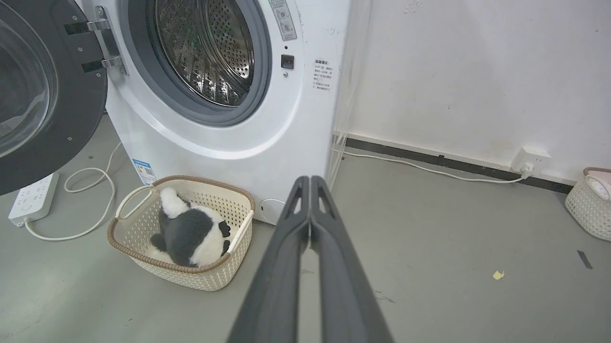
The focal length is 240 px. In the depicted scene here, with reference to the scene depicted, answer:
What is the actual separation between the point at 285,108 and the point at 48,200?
87.4cm

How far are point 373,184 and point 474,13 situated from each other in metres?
0.610

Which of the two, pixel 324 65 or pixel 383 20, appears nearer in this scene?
pixel 324 65

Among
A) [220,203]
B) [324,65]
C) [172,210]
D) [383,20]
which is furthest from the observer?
[383,20]

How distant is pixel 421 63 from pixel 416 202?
1.560 feet

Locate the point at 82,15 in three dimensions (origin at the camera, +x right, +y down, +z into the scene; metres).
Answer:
(-0.432, -0.301, 0.428)

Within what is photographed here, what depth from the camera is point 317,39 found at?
0.350 m

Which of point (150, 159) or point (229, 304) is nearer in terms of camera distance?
point (229, 304)

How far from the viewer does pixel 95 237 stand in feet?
2.123

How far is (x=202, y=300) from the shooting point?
1.761 feet

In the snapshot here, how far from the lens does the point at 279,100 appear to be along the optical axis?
45.1 centimetres

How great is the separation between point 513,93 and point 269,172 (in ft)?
2.747

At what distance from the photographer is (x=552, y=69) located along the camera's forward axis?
0.677m

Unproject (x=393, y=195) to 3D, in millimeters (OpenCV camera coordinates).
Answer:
(320, 94, 840)

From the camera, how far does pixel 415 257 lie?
65.5 cm

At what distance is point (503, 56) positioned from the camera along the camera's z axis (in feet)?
2.296

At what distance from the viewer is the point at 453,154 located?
3.028 feet

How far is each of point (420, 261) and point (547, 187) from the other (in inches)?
27.82

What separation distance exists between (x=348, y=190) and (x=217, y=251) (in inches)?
19.03

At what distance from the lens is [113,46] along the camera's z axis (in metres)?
0.496

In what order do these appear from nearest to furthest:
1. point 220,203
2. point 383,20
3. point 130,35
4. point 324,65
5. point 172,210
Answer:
point 324,65, point 130,35, point 172,210, point 220,203, point 383,20

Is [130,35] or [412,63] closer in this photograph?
[130,35]

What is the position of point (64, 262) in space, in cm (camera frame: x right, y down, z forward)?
(-63.2, 24.7, 58.5)
